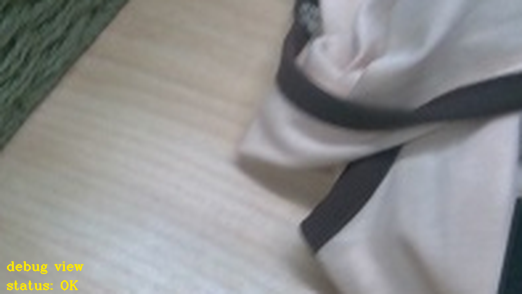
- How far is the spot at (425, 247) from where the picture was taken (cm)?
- Roughly 14.5 centimetres.
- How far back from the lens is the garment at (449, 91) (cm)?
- Roughly 15.4 centimetres from the viewpoint.
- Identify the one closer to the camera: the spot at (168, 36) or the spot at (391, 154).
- Should be the spot at (391, 154).
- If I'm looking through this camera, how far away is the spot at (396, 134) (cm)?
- Looks like 16.0 centimetres.
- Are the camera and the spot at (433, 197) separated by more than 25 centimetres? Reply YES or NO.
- NO.
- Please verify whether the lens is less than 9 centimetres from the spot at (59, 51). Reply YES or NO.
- NO.
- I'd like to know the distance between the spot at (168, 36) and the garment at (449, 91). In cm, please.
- Approximately 10.9 centimetres.
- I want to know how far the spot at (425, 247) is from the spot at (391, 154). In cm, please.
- Around 2.9 centimetres, point to point.
